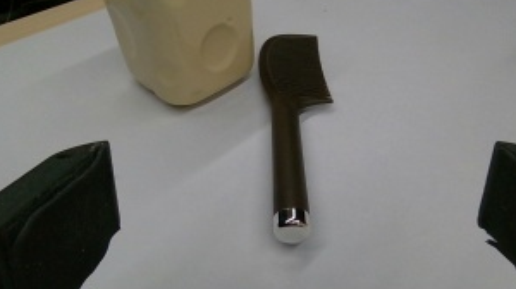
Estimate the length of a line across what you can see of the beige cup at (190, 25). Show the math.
Real size: about 9.5 cm
Opposite edges: (114, 25), (251, 25)
Size in pixels = 251 - 114 = 137 px
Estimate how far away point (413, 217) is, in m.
0.206
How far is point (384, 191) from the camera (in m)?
0.219
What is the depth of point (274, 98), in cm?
26.1
